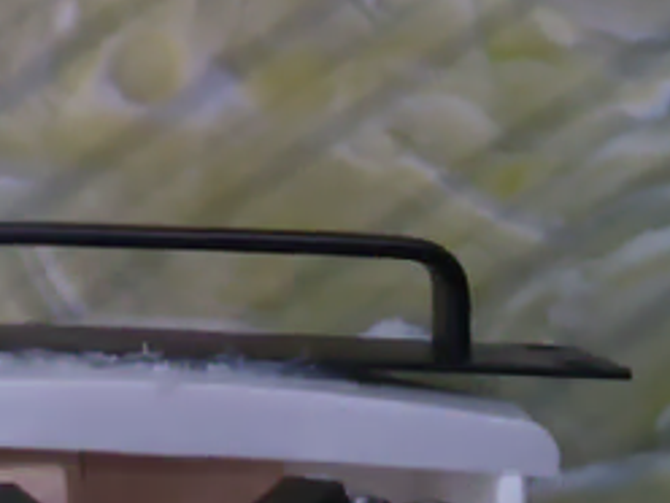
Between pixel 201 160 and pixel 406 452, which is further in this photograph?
pixel 201 160

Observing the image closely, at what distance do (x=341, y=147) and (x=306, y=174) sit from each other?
0.016 metres

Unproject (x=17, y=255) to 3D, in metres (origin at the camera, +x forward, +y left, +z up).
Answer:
(0.441, 0.117, -0.002)

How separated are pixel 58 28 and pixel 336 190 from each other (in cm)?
11.8

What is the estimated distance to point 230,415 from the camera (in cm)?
26.0

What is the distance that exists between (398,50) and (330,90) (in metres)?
0.028

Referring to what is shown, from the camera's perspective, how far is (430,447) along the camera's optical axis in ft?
0.831

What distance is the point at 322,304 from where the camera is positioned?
1.487 ft

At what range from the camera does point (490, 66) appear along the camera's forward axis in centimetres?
44.8

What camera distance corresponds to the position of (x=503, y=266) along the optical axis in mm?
457

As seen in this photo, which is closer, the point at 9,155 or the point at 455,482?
the point at 455,482

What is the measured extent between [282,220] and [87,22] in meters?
0.102

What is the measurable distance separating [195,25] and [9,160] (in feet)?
0.278

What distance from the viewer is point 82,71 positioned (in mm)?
435

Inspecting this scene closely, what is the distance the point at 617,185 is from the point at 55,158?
20.4 cm

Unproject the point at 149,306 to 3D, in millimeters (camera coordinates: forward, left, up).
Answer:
(447, 68, -21)

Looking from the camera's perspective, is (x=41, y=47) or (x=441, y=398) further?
(x=41, y=47)

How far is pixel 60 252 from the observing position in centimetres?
44.2

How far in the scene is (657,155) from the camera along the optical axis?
45.7cm

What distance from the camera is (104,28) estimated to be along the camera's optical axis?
1.424 feet

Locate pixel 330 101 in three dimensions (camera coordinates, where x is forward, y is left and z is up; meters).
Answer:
(0.445, 0.001, 0.055)
